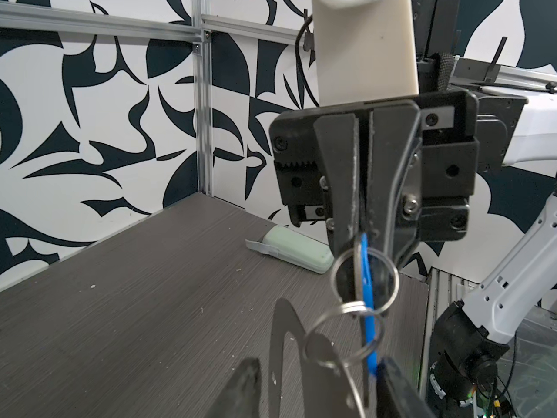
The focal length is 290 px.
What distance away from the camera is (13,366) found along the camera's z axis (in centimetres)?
46.9

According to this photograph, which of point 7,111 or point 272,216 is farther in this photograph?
point 272,216

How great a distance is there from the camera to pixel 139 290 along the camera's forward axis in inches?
23.66

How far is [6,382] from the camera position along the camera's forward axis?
44.9cm

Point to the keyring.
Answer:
[360, 308]

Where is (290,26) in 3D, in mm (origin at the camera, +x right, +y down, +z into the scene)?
(34, -402, 688)

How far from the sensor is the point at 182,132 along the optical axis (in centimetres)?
87.7

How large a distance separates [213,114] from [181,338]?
0.609 m

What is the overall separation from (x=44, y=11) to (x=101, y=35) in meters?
0.111

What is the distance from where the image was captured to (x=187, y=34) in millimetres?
763

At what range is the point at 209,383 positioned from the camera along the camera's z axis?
1.485ft

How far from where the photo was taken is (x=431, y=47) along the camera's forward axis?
183 millimetres

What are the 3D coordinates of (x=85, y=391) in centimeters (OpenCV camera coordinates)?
(-26.0, 23.5, 44.0)

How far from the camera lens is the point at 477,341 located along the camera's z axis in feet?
1.190

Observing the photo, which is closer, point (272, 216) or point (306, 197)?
point (306, 197)

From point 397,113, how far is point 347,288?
0.246ft

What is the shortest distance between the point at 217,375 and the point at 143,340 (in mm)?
140

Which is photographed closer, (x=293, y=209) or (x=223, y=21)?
(x=293, y=209)
